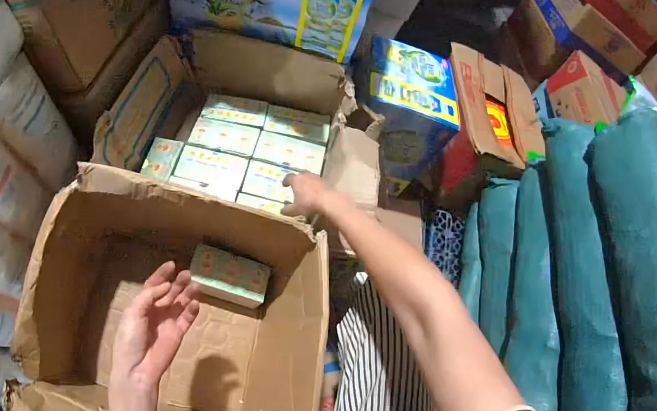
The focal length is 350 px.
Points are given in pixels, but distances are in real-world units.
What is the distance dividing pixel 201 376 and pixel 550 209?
31.36 inches

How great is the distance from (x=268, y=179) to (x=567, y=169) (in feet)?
2.071

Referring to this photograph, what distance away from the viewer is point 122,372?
253mm

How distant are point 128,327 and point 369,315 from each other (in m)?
0.306

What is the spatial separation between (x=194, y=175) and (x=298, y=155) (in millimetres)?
211

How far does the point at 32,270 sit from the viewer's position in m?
0.313

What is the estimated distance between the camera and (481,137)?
0.858 metres

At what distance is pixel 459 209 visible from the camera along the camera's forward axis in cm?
109.3

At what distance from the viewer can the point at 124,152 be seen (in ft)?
1.819

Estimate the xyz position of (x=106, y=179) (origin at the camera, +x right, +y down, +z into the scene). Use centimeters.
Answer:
(-27.5, -3.9, 36.6)

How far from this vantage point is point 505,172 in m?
0.855

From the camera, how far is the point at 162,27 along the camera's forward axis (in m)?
0.572

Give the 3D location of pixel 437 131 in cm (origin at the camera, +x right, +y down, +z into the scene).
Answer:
(24.6, -16.8, 74.0)

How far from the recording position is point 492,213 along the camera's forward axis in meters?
0.886

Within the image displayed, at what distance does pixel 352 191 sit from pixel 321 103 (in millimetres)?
247

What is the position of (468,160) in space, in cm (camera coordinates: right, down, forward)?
(43.6, -14.6, 100.8)

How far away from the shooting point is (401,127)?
759 millimetres
